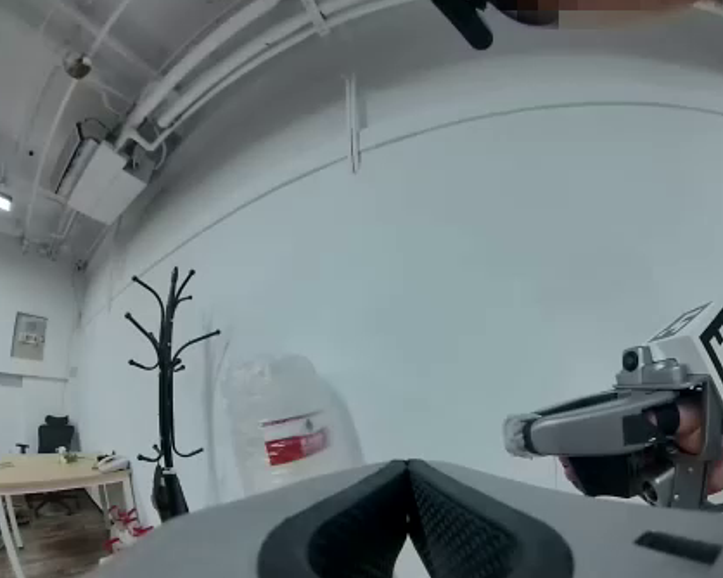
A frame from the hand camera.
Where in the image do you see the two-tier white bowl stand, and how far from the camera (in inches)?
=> I can't tell, because I don't see any two-tier white bowl stand.
Are the camera and the coat stand at column 168, row 371 more than 20 inches apart? (yes/no)
=> yes
